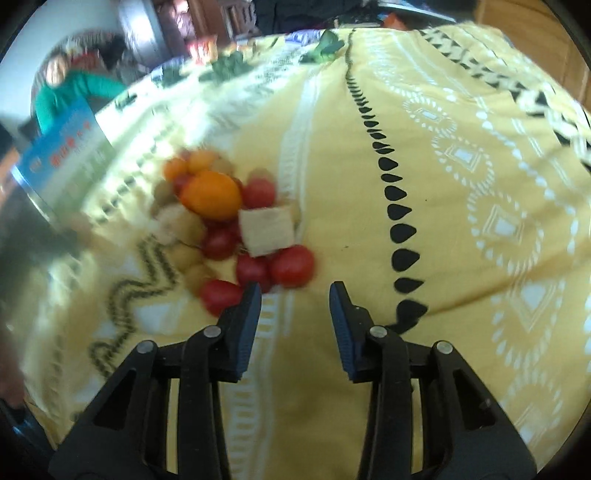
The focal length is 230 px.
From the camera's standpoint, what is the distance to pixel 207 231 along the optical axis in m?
0.162

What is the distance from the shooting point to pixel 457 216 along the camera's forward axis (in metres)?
0.132

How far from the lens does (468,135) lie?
19.1cm

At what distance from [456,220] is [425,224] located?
27 mm

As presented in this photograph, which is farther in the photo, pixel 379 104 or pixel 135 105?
pixel 135 105

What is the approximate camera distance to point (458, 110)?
223mm

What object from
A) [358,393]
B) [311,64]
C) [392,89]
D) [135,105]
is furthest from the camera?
[135,105]

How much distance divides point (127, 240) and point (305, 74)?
0.415 metres

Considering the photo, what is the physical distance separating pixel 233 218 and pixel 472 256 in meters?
0.168

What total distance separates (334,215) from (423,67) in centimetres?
53.5

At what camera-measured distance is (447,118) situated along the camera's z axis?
0.720ft

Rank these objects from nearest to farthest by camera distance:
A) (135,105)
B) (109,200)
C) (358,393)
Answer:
(358,393) < (109,200) < (135,105)

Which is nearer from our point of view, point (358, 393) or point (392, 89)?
point (358, 393)

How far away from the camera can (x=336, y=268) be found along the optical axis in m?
0.140

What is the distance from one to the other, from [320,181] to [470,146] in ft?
0.599

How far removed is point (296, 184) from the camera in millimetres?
184

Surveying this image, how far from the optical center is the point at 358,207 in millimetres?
159

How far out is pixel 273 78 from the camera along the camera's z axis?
38.4 centimetres

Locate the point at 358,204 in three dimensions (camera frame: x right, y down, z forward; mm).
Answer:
(48, -22, 160)

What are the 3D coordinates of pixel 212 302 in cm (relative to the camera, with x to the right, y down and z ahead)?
(-5.2, 4.4, 13.7)

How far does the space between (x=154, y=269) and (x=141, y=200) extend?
0.112 m

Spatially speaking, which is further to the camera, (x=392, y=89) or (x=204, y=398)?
(x=392, y=89)

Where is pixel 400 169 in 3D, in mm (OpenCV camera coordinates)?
(93, -55, 171)
